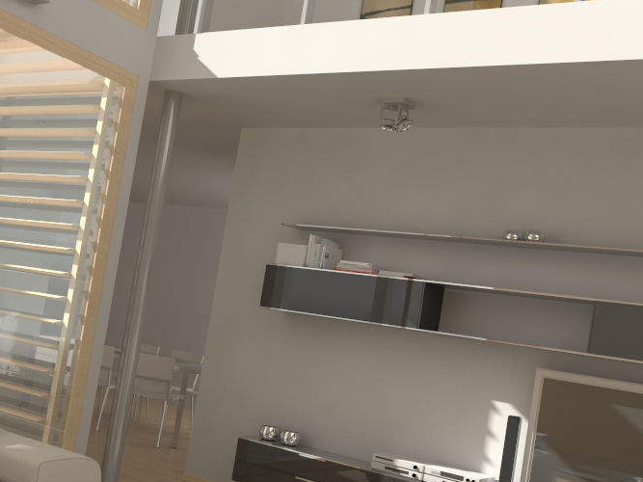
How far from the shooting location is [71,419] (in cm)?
525

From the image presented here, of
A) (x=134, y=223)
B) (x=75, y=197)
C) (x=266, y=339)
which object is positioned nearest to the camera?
(x=75, y=197)

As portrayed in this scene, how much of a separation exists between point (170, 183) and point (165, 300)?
2299 mm

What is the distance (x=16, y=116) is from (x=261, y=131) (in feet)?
7.00

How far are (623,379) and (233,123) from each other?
3.32 metres

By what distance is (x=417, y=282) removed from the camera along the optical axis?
5273 millimetres

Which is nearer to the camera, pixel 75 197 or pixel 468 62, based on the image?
pixel 468 62

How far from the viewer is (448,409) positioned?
534cm

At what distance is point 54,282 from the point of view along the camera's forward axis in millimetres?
5065

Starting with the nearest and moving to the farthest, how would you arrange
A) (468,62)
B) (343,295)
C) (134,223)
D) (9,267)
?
1. (468,62)
2. (9,267)
3. (343,295)
4. (134,223)

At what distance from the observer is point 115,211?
5.45 m

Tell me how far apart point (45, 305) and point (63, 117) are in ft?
3.68

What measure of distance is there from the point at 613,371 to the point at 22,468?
325cm

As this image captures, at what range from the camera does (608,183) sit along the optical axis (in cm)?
510

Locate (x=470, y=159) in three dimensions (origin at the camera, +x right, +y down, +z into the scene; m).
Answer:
(0.95, -0.52, 5.57)

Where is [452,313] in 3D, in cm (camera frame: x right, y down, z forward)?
(83, 46, 544)

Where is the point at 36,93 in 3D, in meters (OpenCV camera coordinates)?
(-1.63, -0.84, 4.87)

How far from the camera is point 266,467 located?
5.60 meters

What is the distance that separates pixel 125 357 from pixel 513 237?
2600 mm

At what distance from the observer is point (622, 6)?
4116mm

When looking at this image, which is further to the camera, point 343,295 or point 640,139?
point 343,295

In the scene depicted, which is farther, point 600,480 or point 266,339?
point 266,339

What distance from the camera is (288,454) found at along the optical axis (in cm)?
553
